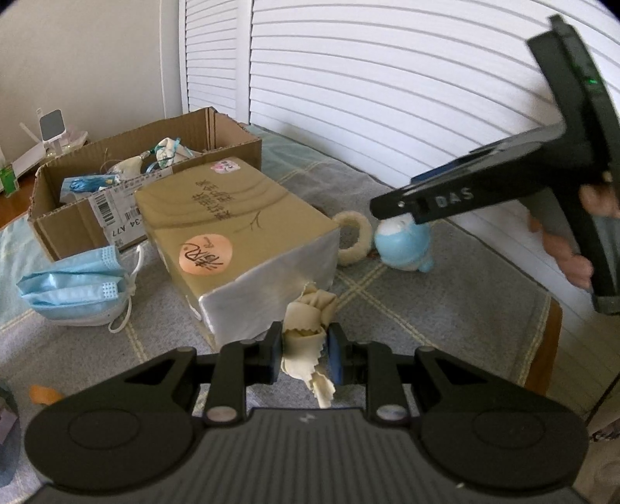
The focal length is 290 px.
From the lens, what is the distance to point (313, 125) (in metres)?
0.39

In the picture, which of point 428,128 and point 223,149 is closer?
point 223,149

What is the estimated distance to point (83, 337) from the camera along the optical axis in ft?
0.52

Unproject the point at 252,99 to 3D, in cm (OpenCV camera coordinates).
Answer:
(-10.0, -29.8, 46.8)

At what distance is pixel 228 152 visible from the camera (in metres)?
0.23

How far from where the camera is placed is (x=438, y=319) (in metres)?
0.19

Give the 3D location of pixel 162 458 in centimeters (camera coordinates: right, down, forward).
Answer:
(-2.9, 3.9, 4.2)

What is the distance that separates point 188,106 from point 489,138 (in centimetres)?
85.6

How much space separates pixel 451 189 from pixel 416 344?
0.10 meters

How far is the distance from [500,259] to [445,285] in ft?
0.30

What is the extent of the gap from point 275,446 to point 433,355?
0.198 ft

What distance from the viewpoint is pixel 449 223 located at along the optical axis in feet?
0.93

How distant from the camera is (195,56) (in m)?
0.60

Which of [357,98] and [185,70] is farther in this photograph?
[185,70]

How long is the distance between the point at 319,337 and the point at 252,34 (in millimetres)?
504

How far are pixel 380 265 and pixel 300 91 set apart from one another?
30.3 cm

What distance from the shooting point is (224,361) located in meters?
0.09

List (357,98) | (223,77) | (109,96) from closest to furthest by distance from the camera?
1. (357,98)
2. (223,77)
3. (109,96)

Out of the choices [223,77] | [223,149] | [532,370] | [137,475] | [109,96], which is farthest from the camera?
[109,96]

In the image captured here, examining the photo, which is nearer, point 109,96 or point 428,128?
point 428,128

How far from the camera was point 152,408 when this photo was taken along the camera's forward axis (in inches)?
2.18

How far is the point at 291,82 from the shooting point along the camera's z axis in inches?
14.98

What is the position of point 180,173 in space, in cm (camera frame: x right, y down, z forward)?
(-9.9, -6.9, 20.4)
